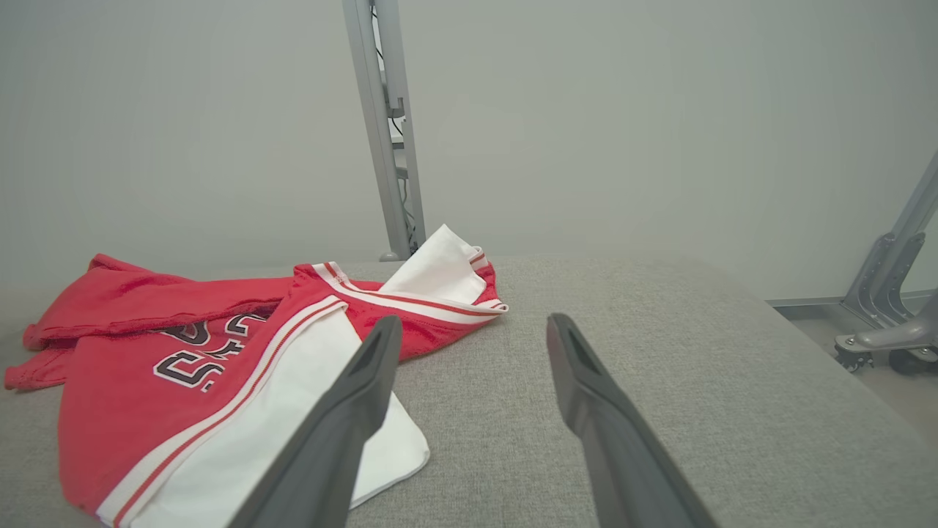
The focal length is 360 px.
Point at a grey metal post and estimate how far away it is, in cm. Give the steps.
Location: (385, 133)
Endpoints: (367, 131), (412, 124)
Size in pixels = sqrt((412 - 367)^2 + (131 - 124)^2) = 46 px
Physical size ≈ 7.2 cm
Distance from the camera = focal length * physical size / size in pixels = 360 * 7.2 / 46 = 56.3 cm
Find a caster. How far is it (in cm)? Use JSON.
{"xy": [854, 360], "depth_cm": 65.5}
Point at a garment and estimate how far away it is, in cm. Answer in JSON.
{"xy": [184, 367], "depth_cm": 22.8}
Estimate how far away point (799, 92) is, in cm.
55.5
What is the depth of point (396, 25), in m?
0.509
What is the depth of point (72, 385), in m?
0.208
